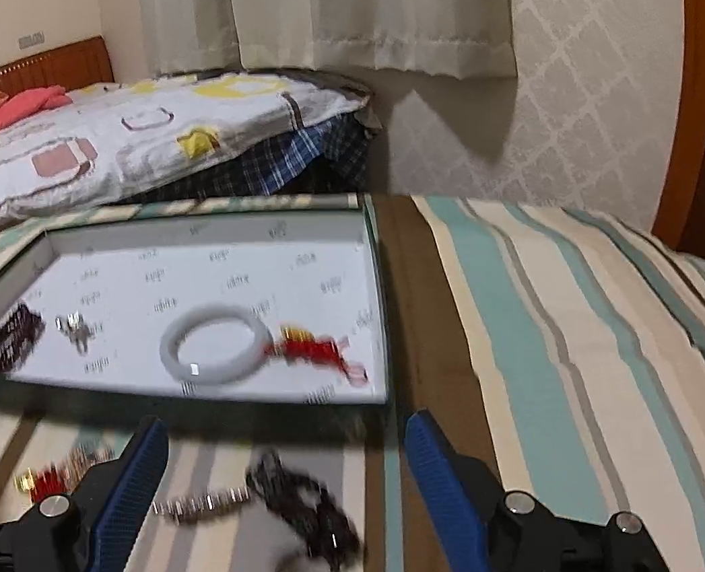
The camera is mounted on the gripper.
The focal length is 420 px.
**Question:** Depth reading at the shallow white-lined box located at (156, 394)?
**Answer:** About 6.8 inches.

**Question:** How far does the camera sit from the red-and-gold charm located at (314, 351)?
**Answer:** About 9.5 inches.

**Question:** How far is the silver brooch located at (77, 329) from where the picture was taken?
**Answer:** About 9.9 inches.

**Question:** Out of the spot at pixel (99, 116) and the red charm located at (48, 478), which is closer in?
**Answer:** The red charm located at (48, 478).

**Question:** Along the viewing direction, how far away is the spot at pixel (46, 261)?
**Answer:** About 13.5 inches.

